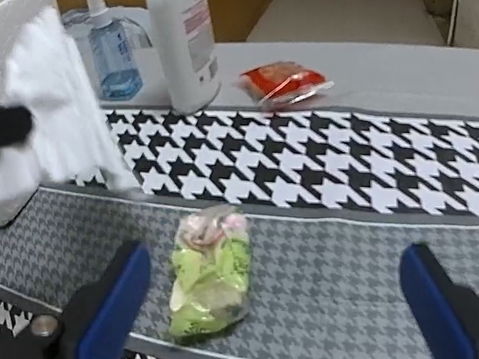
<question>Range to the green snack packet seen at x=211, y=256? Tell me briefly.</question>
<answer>Looks like 8.2 in.</answer>
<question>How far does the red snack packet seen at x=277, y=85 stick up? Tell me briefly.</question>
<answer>It's 1.1 in tall.</answer>
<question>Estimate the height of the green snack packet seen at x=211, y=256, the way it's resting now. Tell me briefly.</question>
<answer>It's 1.2 in tall.</answer>
